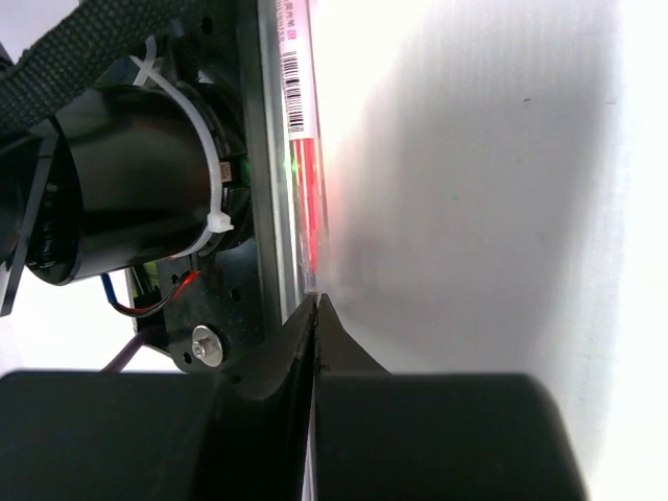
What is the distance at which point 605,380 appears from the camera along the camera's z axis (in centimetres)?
10.6

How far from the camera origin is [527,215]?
0.352ft

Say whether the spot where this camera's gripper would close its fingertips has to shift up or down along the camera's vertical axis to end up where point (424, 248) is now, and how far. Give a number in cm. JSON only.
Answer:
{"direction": "up", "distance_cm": 1.9}

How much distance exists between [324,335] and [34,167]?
77mm

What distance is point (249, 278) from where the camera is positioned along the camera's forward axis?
16.0cm

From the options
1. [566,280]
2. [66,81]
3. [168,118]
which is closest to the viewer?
[66,81]

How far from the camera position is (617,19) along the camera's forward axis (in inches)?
3.46

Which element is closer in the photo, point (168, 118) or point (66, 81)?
point (66, 81)

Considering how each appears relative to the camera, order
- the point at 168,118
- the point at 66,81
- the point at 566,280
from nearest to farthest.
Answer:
the point at 66,81
the point at 566,280
the point at 168,118

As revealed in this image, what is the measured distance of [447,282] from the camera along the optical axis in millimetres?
125

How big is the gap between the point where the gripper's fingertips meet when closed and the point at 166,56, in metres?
0.109

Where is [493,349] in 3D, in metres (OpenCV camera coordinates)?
(0.047, 0.027, 0.121)

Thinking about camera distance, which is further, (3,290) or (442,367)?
(442,367)

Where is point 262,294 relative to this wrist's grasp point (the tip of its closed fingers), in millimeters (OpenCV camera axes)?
(-21, -2, 8)

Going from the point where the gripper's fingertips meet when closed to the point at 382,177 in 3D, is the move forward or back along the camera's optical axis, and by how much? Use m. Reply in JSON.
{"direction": "back", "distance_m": 0.021}

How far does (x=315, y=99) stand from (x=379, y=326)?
0.080m

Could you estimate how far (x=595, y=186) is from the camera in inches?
3.83

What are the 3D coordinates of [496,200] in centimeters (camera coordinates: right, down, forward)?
(4.4, -1.5, 11.1)

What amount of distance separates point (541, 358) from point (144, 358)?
0.706ft

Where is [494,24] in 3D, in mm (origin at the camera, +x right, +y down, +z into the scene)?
(40, -58, 101)

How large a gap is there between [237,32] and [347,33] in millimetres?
39

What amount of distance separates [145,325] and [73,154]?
151mm

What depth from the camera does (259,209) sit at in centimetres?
15.0

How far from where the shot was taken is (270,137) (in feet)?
0.477

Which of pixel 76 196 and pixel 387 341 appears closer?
pixel 76 196

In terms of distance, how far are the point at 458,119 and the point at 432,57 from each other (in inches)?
0.72

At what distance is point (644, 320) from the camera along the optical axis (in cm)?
9.8
